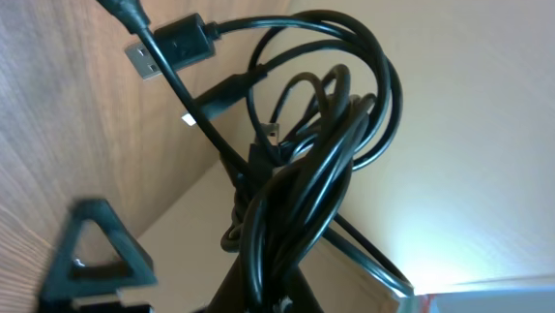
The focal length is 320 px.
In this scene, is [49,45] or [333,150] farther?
[49,45]

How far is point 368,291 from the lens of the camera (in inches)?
40.58

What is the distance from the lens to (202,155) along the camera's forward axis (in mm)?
809

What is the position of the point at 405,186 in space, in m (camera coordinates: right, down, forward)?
(0.277, 0.065, 0.688)

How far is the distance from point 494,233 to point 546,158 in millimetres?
208

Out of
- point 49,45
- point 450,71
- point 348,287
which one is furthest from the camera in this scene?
point 348,287

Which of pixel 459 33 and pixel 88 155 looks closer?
pixel 88 155

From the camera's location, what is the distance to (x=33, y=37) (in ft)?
0.654

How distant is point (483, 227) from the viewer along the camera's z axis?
2.075 feet

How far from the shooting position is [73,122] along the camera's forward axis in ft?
0.954

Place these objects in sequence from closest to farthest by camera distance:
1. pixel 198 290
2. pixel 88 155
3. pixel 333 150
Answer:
pixel 333 150 < pixel 88 155 < pixel 198 290

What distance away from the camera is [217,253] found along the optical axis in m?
0.919

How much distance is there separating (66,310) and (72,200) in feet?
0.820

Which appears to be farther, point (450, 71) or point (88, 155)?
point (450, 71)

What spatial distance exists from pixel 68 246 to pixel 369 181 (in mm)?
667

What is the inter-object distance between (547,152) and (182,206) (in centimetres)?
84.8

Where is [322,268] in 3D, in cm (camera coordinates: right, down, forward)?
(14.3, 35.9, 100.6)

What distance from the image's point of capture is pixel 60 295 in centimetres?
18.4

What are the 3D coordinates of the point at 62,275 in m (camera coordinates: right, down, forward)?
(-0.126, 0.070, 0.178)

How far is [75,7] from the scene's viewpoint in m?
0.210

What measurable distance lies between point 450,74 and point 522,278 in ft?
1.577

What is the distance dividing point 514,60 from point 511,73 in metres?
0.018

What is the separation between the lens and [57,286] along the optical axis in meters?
0.180
